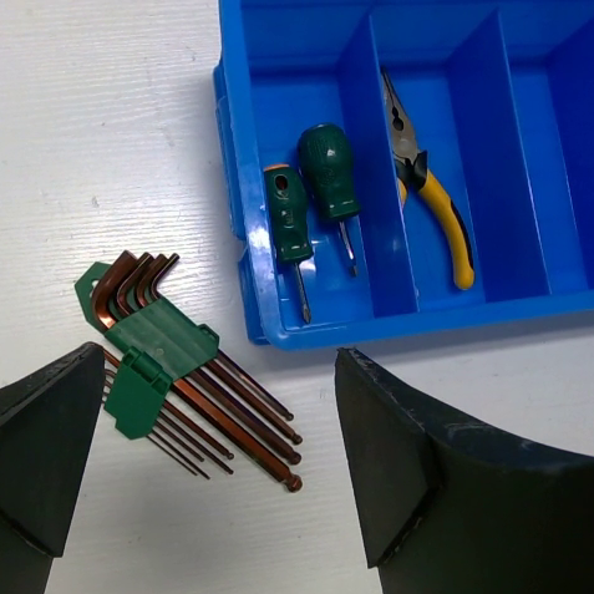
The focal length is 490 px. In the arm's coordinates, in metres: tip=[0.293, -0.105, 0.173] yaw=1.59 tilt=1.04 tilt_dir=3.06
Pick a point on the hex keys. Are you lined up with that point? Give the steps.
Hex keys: at (163, 355)
Spot straight below the gripper: (186, 366)
Gap right in the image ≈ -0.014 m
Gap up in the image ≈ 0.006 m
Image right, in the arm's axes = (cos(yaw), sin(yaw)) = (cos(1.59), sin(1.59)) = (-0.019, 1.000)
Image up, in the arm's axes = (-sin(yaw), cos(yaw)) = (-1.000, -0.019)
Move = gap right × image right + gap up × image up = -0.014 × (-0.019, 1.000) + 0.006 × (-1.000, -0.019) = (-0.006, -0.014) m
Target = tip + move = (0.293, -0.105) + (-0.006, -0.014) = (0.287, -0.119) m
Distance to move = √((-0.006)² + (-0.014)²) = 0.015 m
Lined up (within 0.02 m)? 0.015 < 0.02, so yes
